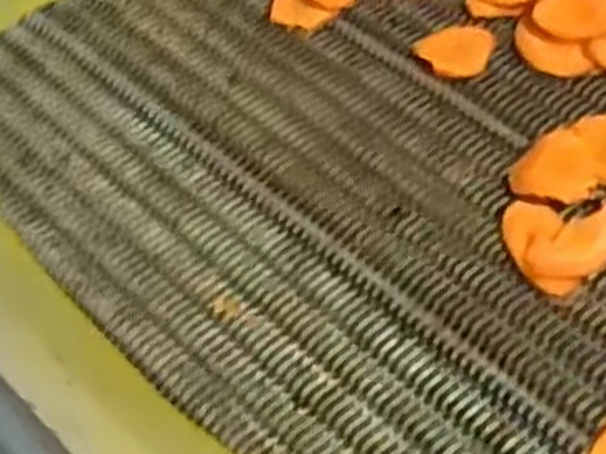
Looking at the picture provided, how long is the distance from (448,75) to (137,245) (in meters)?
0.19

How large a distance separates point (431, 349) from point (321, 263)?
2.64 inches

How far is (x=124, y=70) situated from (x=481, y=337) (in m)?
0.24

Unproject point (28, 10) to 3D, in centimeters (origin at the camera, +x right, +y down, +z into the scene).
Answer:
(-16.1, -12.7, 61.7)

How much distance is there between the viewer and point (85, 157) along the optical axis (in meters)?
0.55

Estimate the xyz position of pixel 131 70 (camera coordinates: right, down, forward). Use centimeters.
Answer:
(-9.4, -8.6, 58.2)

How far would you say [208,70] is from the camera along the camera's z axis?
0.58 m

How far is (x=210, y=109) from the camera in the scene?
0.57 meters

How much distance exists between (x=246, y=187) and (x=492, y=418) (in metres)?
0.17

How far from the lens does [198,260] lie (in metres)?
0.52

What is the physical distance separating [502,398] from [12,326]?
0.21 metres

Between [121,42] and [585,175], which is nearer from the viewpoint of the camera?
[585,175]

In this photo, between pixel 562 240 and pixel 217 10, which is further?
pixel 217 10

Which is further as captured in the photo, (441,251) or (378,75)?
(378,75)

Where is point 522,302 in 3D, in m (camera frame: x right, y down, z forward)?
(0.099, 0.034, 0.501)

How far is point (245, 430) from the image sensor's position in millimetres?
469

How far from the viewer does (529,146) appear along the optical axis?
1.805ft

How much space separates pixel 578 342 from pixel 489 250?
0.200 feet

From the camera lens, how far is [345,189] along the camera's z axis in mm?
540

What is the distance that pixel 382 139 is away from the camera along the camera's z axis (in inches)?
21.93

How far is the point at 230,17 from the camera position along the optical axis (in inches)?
23.91
